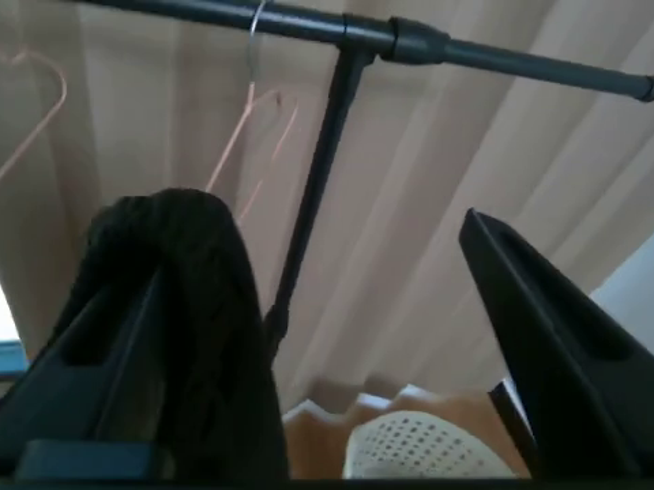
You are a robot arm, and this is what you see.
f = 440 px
What depth would a depth sensor at the camera report for pixel x=294, y=370?
1: 119.3cm
2: 249.8cm
1
Depth ordering question: pixel x=435, y=422 in front of pixel x=393, y=124 relative to the camera?
1: No
2: Yes
1
Depth order question: does pixel x=218, y=150 come after pixel x=18, y=350 going away from the camera?
1: Yes
2: No
2
How far off is pixel x=329, y=283 from whoever took this picture?
1: 42.5cm
2: 92.8cm
2
In the actual world, pixel x=294, y=370 is how far from pixel x=375, y=256?
1: 28.3cm
2: 46.8cm
2
How much distance separates the camera from pixel x=375, y=256?
1: 330.9cm
2: 173.0cm
3: 47.2cm
4: 90.4cm
4
